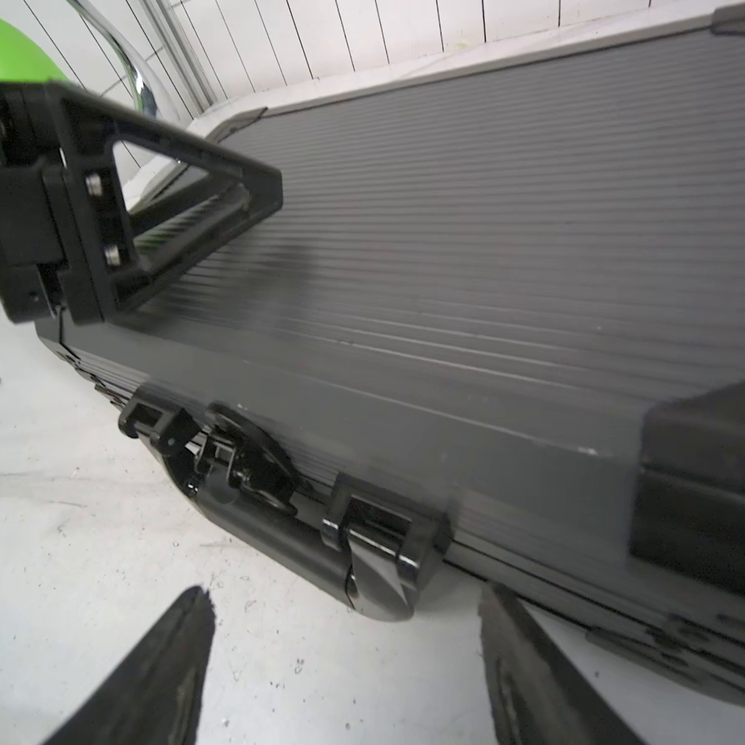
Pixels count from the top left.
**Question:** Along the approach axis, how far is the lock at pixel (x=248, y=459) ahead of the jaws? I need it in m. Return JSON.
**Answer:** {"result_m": 0.05}

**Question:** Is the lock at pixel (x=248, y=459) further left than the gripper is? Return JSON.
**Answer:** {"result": true}

